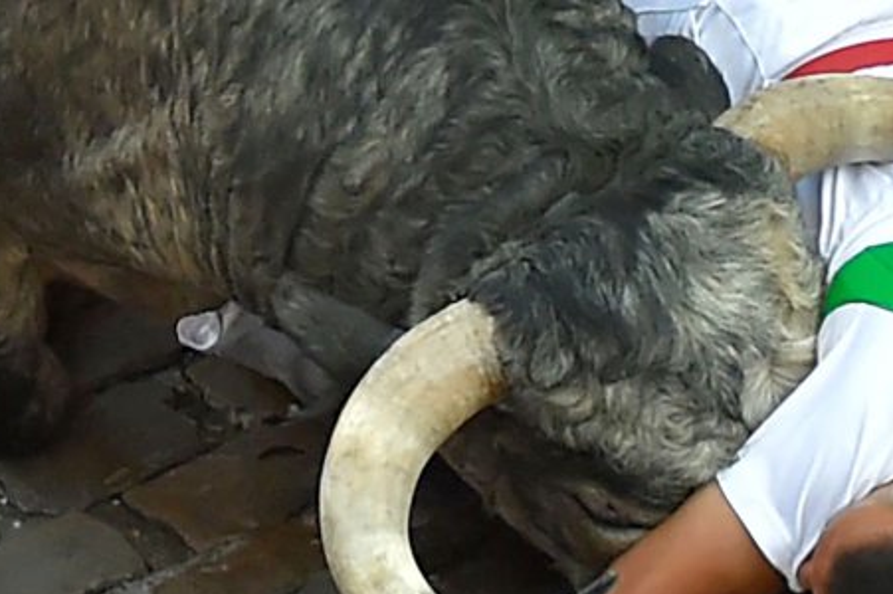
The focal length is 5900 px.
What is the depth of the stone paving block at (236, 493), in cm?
921.1
